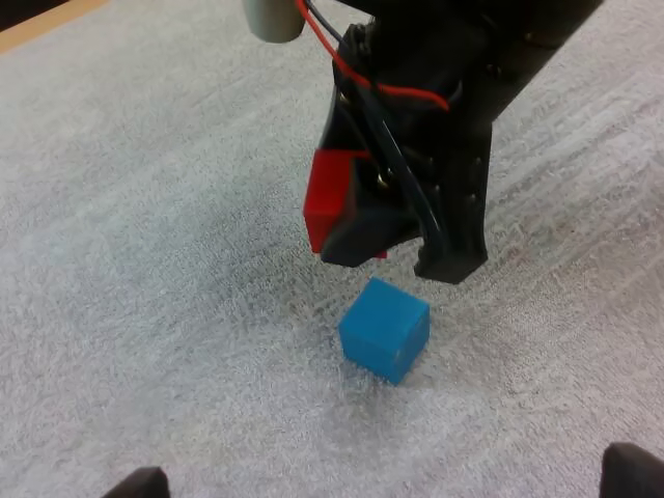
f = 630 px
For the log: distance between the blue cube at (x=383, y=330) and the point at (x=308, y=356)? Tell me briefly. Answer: Close to 0.073 metres.
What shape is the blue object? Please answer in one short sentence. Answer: It is a cube.
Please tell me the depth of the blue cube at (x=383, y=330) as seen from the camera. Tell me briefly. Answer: Estimated at 0.333 metres.
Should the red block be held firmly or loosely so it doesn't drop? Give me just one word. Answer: Firmly
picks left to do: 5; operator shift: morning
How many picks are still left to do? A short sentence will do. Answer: There are 5 picks left to do.
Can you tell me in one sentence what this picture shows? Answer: A black robotic gripper holds a red block above a light grey surface, with a blue cube resting nearby.
